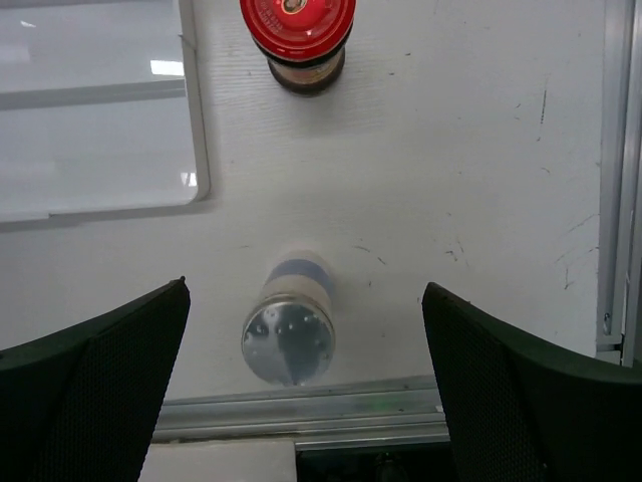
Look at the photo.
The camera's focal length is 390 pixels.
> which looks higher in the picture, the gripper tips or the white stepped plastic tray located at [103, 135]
the white stepped plastic tray located at [103, 135]
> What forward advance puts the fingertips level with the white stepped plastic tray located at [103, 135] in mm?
223
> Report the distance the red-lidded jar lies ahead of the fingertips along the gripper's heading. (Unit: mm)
153
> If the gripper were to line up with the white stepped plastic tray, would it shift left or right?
left
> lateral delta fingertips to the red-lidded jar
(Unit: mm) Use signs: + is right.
-7
